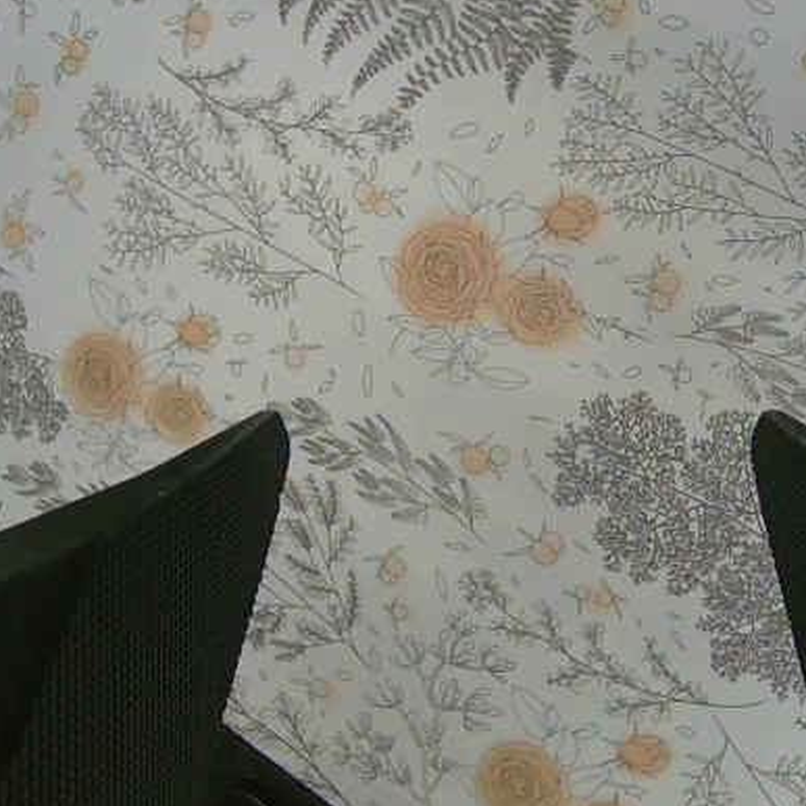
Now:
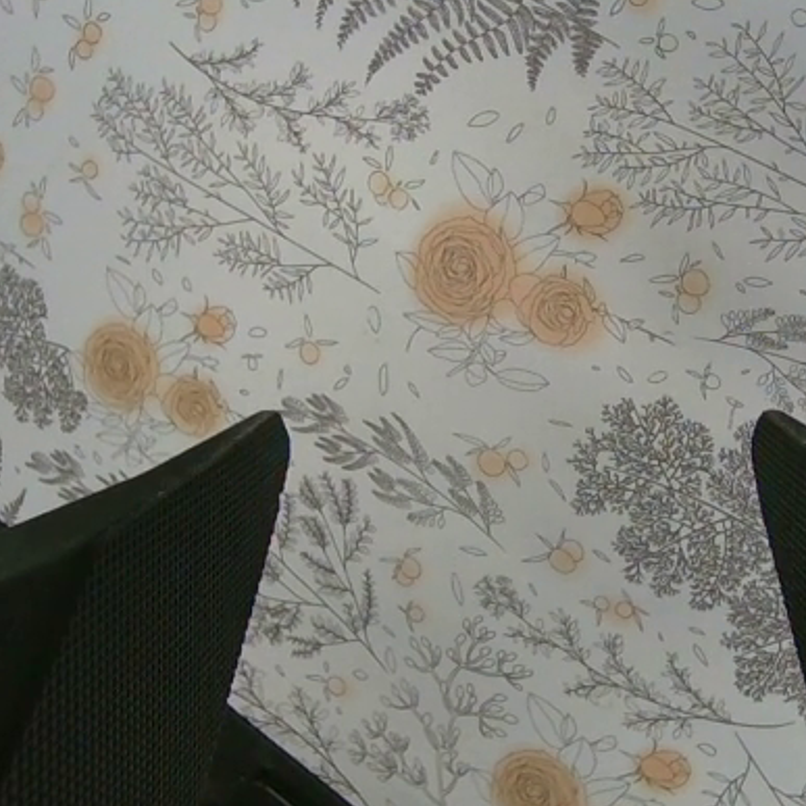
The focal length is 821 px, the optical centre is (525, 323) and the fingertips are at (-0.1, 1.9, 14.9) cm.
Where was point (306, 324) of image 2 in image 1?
[291, 330]
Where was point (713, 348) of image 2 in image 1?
[684, 344]
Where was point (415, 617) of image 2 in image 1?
[399, 615]
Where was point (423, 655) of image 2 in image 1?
[408, 652]
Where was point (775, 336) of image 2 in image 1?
[742, 331]
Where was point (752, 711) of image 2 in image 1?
[728, 691]
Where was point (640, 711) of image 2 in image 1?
[620, 697]
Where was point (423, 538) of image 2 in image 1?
[407, 536]
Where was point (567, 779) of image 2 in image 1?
[550, 770]
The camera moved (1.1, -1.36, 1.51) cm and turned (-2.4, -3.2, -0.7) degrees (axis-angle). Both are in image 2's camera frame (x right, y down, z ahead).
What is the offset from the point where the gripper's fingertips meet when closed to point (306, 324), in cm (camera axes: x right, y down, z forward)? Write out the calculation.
In image 1: (291, 330)
Lens distortion: small
With the camera's turn undone = (291, 330) rotated by (2.4, 3.2, 0.7) degrees = (340, 293)
Disparity in x = 340 - 306 = 34 px
Pixels from centre = 340 - 525 = -185 px
Depth = (focal length · move right - pixels from centre · move ahead) / disparity = (821 · 1.1 - (-185) · 1.51) / 34 = (903.1 - (-279.35)) / 34 = 1182.45 / 34 = 34.8 cm
Right of the camera = (x - centre x) · depth / focal length = (306 - 525) · 34.8 / 821 = -9.3 cm
Down from the camera = (y - centre y) · depth / focal length = (324 - 323) · 34.8 / 821 = 0.0 cm
From the fingertips = (right, down, depth) - fingertips = (-9.3, 0.0, 34.8) - (-0.1, 1.9, 14.9) = (-9.2, -1.9, 19.9) cm
Would the fingertips close on that exact spot? no
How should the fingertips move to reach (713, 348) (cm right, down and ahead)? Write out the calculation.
In image 1: (684, 344)
Lens distortion: small
With the camera's turn undone = (684, 344) rotated by (2.4, 3.2, 0.7) degrees = (732, 312)
Disparity in y = 312 - 348 = -36 px
Pixels from centre = 312 - 323 = -11 px
Depth = (focal length · move down - pixels from centre · move ahead) / disparity = (821 · (-1.36) - (-11) · 1.51) / (-36) = (-1116.56 - (-16.61)) / (-36) = -1099.95 / (-36) = 30.6 cm
Right of the camera = (x - centre x) · depth / focal length = (713 - 525) · 30.6 / 821 = 7.0 cm
Down from the camera = (y - centre y) · depth / focal length = (348 - 323) · 30.6 / 821 = 0.9 cm
From the fingertips = (right, down, depth) - fingertips = (7.0, 0.9, 30.6) - (-0.1, 1.9, 14.9) = (7.1, -1.0, 15.7) cm
Would the fingertips close on that exact spot? no
